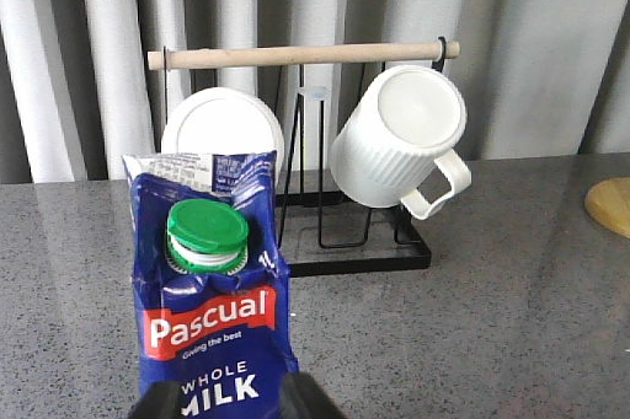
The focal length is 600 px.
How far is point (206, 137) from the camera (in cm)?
41.4
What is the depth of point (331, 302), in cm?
48.6
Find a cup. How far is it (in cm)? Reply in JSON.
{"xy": [401, 130], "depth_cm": 42.8}
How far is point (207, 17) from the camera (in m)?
0.598
